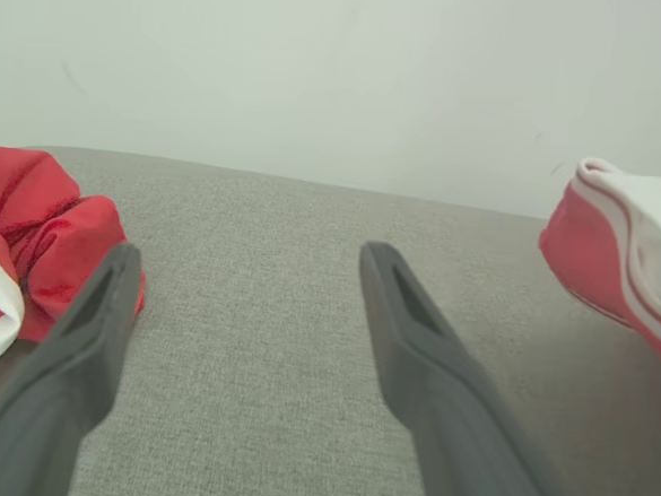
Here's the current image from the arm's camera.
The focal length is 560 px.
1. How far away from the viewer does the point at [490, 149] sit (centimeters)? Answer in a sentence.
Relative to the camera, the point at [490, 149] sits at a depth of 64.4 centimeters.
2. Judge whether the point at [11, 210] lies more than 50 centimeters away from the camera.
no
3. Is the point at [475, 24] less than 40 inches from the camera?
yes
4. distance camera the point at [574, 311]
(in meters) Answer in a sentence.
The camera is separated from the point at [574, 311] by 0.356 meters.
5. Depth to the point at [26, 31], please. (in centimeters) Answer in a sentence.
The depth of the point at [26, 31] is 56.1 centimeters.
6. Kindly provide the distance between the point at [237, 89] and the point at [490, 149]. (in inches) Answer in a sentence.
A string stretched from the point at [237, 89] to the point at [490, 149] would measure 11.5 inches.
